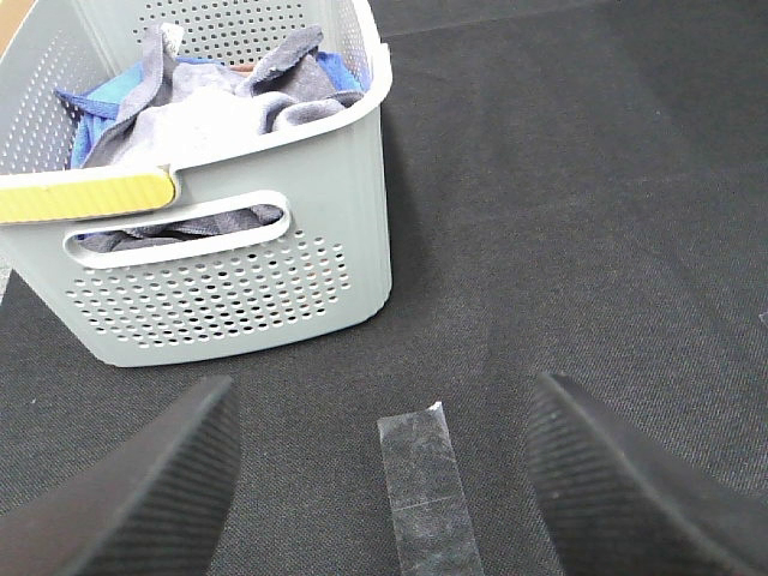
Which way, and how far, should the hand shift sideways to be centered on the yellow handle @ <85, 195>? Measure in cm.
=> Left 13.8 centimetres
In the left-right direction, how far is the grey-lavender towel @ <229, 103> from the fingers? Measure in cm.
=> Left 10.7 centimetres
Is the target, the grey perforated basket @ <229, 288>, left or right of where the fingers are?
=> Left
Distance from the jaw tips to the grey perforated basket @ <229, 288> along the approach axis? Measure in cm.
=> 23.6 centimetres
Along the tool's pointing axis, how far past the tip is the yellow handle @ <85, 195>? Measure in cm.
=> 17.6 centimetres
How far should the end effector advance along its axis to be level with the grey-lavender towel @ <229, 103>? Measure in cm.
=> 35.0 centimetres
